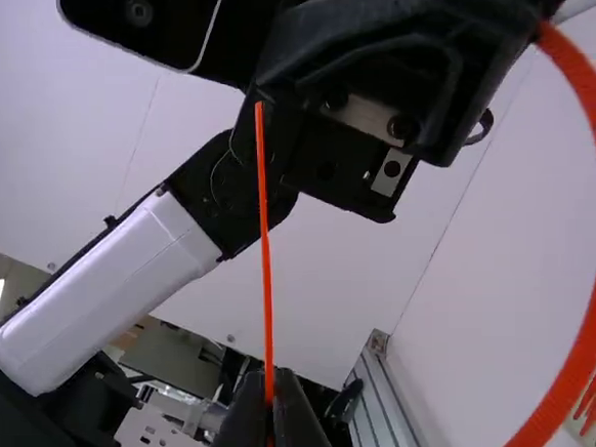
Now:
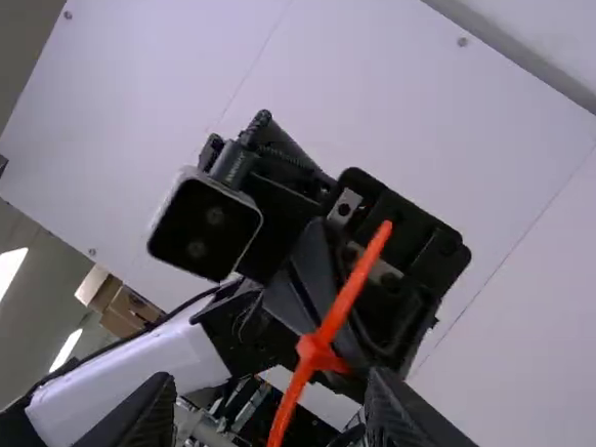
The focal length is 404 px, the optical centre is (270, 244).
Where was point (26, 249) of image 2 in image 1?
[2, 280]
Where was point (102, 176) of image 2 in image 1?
[43, 186]
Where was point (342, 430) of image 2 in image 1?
[340, 389]
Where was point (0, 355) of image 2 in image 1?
hidden
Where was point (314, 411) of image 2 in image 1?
[310, 377]
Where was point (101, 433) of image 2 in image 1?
on the gripper
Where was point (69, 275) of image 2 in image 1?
hidden
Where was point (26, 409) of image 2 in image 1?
moved
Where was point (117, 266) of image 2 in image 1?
hidden
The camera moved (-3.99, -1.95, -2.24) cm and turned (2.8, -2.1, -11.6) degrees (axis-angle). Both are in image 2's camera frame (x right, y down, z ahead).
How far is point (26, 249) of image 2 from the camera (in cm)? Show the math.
Match in image 1: (2, 280)
Lens distortion: small
Corrected for the turn = (2, 280) rotated by (-2.8, 2.1, 11.6) degrees = (19, 247)
Shift in x = 19 - 26 = -7 px, too small to triangulate
Estimated depth: about 282.5 cm
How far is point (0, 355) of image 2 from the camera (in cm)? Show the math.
Match in image 1: hidden, so can't triangulate
Estimated depth: about 327.2 cm
